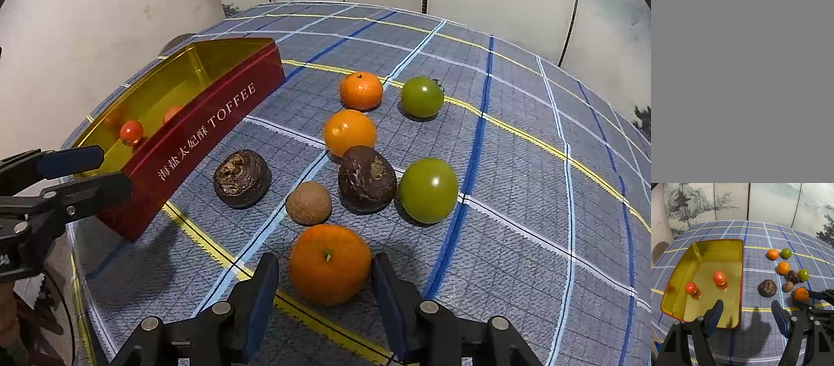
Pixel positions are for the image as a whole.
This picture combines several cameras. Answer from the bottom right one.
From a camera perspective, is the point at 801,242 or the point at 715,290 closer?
the point at 715,290

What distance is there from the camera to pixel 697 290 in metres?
0.194

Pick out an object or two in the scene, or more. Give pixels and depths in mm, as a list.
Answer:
- red toffee tin (704, 267): 241 mm

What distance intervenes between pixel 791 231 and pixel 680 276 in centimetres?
63.8

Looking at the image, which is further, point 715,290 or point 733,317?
point 715,290

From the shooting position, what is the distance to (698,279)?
21.5cm

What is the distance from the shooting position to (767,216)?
727 millimetres

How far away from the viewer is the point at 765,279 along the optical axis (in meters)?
0.218

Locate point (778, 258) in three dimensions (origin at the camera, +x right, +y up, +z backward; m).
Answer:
(0.120, 0.056, -0.272)

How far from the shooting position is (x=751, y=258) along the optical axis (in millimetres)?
267

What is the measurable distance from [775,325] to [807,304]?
79mm

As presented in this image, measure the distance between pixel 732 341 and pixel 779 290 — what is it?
0.159m

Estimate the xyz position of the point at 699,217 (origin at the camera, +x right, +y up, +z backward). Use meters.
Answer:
(-0.633, 0.835, -0.945)

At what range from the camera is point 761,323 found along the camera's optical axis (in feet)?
0.491

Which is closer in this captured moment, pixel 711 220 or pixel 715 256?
pixel 715 256

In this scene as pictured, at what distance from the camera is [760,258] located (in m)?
0.268

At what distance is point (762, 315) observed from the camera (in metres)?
0.161

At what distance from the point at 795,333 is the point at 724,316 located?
142 millimetres
